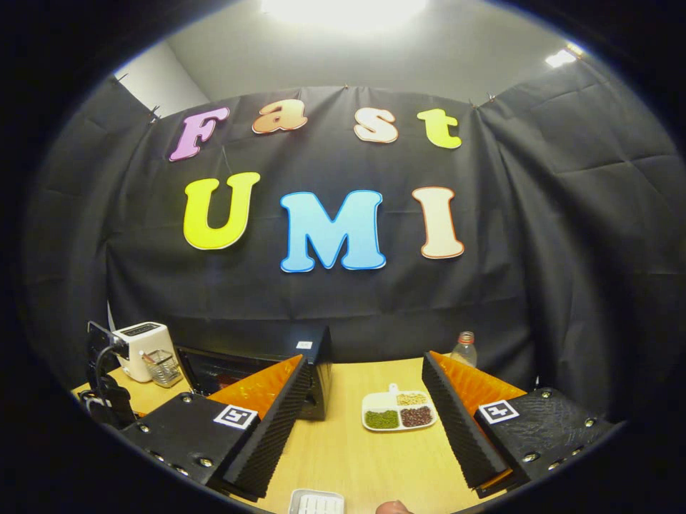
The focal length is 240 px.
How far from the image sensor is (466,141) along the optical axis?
2.587 feet

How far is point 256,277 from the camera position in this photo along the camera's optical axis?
28.51 inches

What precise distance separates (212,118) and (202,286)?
0.87 m

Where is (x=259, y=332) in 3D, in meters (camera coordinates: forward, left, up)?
(0.487, 0.198, -0.198)

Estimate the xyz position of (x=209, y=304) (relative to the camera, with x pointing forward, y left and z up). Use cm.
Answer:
(71.2, 48.7, -18.9)

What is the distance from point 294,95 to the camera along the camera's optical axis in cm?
80.1

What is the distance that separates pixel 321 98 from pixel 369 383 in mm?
1233

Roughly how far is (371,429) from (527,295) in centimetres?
76.4

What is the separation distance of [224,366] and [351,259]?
0.51 meters

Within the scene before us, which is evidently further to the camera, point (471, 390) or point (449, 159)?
point (449, 159)

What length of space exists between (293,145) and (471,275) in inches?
33.35

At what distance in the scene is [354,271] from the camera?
72.4 cm

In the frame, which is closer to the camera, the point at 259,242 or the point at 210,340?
the point at 210,340

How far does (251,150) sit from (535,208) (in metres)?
1.12

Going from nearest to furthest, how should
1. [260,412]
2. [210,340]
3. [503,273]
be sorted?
1. [260,412]
2. [210,340]
3. [503,273]

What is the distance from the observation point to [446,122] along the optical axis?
802mm

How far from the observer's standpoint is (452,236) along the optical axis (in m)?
0.73

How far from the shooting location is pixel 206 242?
710 millimetres

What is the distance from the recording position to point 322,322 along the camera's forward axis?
70.8cm

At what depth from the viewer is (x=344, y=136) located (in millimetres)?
778

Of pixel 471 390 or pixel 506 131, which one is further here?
pixel 506 131

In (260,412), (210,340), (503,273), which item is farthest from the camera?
(503,273)

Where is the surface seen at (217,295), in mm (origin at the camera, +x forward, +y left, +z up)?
(715, 445, -152)
